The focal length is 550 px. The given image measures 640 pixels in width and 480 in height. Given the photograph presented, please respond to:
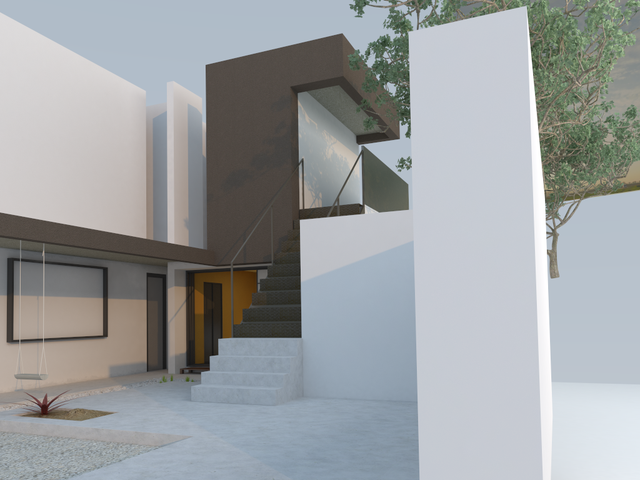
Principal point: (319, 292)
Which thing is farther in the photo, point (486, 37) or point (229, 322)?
point (229, 322)

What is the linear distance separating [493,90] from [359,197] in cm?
1066

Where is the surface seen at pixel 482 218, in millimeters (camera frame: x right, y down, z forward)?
(669, -303, 2269)

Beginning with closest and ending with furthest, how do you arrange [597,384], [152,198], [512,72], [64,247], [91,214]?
[512,72], [64,247], [91,214], [152,198], [597,384]

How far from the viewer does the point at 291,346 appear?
6.88 meters

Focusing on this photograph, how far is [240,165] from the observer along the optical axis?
9941mm

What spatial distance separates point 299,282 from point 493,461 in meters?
5.99

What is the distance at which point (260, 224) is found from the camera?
31.9ft

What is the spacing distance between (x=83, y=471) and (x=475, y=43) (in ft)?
12.5

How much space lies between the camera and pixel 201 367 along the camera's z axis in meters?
10.8

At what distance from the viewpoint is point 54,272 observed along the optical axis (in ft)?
30.1

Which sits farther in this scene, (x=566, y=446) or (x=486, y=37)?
(x=566, y=446)

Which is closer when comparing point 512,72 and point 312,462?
point 512,72

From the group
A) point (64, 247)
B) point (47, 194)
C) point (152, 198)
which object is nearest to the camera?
point (64, 247)

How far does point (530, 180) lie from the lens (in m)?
2.20

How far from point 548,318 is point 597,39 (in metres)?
4.46

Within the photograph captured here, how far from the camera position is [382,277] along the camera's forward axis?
661 cm

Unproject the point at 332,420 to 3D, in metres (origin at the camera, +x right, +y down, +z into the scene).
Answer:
(0.12, 1.24, 5.31)

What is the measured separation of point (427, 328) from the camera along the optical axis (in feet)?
7.69

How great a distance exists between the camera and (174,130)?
11.0 metres

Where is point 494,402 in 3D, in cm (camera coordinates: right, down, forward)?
(70, 45, 223)

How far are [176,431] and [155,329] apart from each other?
22.9ft

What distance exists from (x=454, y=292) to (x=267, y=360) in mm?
4708
